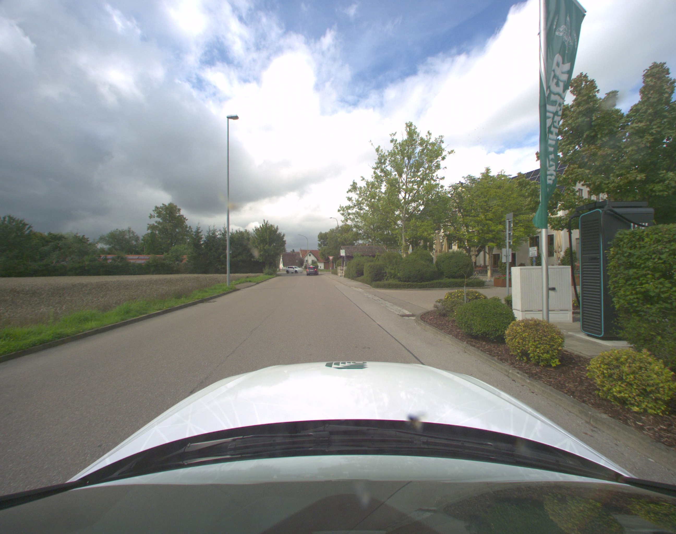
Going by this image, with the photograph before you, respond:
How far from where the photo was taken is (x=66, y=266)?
1523 inches

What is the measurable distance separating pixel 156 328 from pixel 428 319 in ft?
23.6

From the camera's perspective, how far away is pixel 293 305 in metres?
10.2

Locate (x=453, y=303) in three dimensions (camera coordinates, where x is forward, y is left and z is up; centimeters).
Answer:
(631, -278, -94)

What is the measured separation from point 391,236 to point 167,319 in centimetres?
3111

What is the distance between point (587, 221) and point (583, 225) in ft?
0.42

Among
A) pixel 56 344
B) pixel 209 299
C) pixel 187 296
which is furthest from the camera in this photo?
pixel 209 299

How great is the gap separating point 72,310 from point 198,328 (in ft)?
14.5

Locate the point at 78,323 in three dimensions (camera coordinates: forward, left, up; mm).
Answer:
(6601, 6895, -1492)

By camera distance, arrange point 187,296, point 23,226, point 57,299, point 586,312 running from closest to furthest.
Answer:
1. point 586,312
2. point 57,299
3. point 187,296
4. point 23,226

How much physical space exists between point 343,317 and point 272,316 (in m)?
2.24

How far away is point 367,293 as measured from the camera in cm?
1382

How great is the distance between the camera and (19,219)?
40799 millimetres

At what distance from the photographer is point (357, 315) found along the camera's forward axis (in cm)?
787

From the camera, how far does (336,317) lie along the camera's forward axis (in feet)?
24.9

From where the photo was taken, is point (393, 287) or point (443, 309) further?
point (393, 287)

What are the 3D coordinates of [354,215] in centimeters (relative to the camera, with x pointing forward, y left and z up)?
(3685, -176, 717)

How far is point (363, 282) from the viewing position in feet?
63.3

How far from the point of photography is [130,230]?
244 feet

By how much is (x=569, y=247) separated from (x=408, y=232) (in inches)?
724

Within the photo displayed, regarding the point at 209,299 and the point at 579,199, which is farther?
the point at 209,299

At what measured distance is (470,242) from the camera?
913 inches

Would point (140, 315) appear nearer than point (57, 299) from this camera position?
Yes
